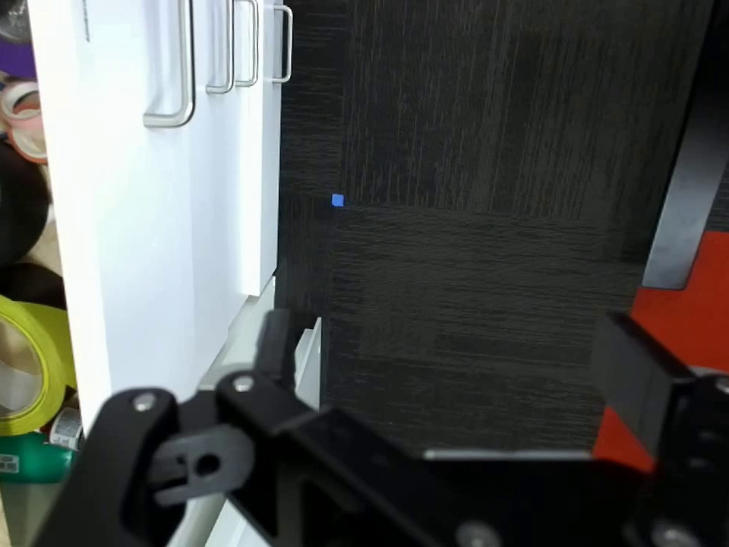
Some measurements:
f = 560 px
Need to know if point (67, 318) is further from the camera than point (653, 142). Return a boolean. false
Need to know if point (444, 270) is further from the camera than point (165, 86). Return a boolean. true
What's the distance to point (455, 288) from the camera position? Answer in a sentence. Looking through the camera, point (455, 288) is about 114.0 cm away.
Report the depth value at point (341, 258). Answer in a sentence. Seen from the camera, point (341, 258) lies at a depth of 113.0 cm.
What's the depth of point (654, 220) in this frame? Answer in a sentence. Point (654, 220) appears at a camera distance of 107.3 cm.
